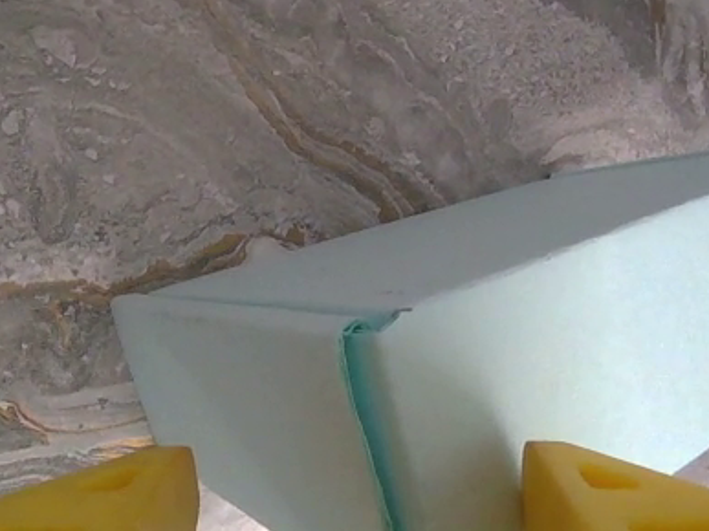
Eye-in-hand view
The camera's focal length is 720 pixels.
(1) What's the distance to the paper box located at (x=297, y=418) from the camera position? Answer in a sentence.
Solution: It's 10.1 centimetres away.
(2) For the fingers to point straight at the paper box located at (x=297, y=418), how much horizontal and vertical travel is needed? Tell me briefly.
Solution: 0.8 centimetres to the left and 0.2 centimetres up.
